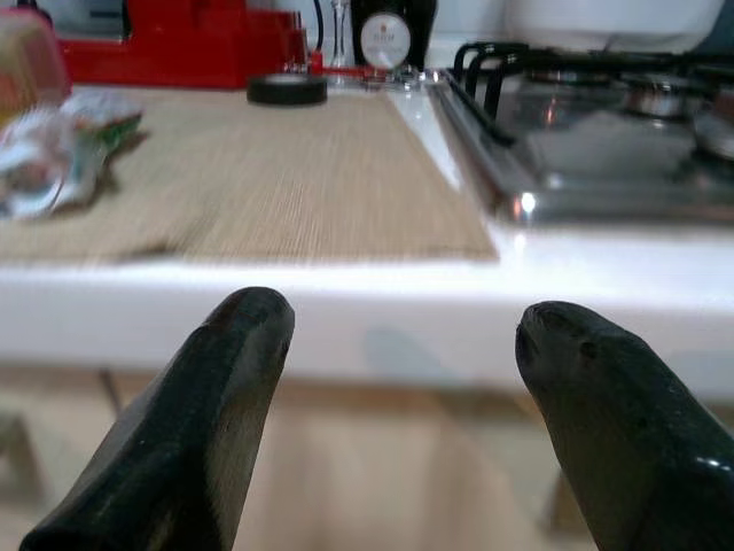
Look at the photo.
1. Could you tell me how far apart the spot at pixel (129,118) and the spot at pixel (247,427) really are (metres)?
0.22
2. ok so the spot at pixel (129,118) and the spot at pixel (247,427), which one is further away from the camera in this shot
spot at pixel (129,118)
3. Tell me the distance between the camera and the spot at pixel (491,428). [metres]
0.19
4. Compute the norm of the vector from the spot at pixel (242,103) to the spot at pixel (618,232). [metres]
0.35
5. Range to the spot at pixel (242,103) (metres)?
0.42
